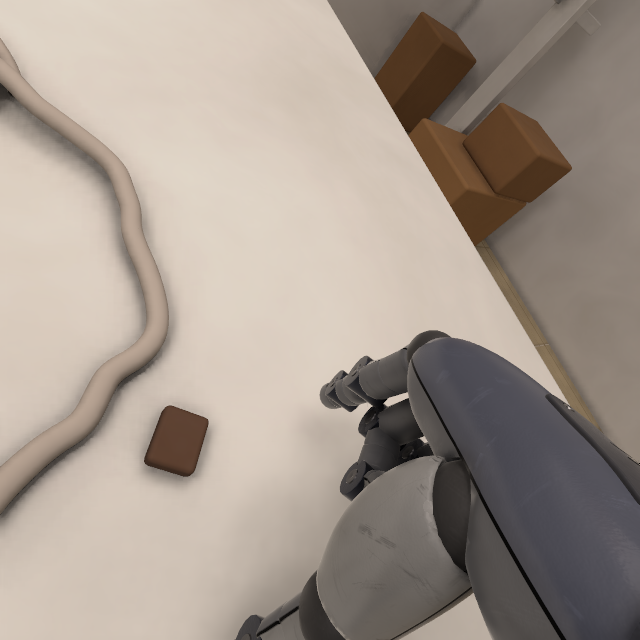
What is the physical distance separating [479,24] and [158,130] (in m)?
2.747

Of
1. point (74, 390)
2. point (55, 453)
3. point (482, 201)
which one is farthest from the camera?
point (482, 201)

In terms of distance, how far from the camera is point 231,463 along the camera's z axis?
0.232m

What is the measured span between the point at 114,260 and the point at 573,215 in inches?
91.08

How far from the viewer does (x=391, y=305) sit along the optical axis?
0.385 metres

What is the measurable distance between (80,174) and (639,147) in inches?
90.76

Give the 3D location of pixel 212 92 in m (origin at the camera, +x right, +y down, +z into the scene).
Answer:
(-0.099, -0.209, 0.404)

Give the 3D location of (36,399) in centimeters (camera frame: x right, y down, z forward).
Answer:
(-12.8, 3.6, 19.8)

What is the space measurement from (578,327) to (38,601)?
7.715 ft

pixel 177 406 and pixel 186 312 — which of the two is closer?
pixel 177 406

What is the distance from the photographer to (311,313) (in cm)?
32.4

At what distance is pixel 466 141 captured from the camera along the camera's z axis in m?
1.894

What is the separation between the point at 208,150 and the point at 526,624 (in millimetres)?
365

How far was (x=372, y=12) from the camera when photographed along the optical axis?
2271mm

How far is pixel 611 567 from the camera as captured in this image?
0.064 metres

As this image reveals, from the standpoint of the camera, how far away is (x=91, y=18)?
1.191ft

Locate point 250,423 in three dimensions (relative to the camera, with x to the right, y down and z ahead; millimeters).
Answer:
(-40, 59, 250)

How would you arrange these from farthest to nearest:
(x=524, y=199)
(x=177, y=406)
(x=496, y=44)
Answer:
(x=496, y=44) → (x=524, y=199) → (x=177, y=406)

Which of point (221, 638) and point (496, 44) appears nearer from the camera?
point (221, 638)

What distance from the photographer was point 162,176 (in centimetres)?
31.4

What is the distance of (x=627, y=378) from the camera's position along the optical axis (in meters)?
1.951

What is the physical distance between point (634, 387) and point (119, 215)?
226.9 cm
